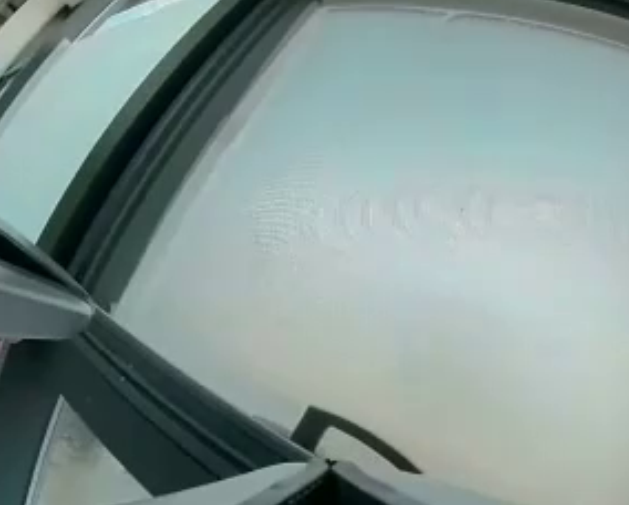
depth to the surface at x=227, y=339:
16 inches
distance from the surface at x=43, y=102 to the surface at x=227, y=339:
59 inches
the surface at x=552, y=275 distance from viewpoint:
12 inches
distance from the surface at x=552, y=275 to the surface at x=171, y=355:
18 inches
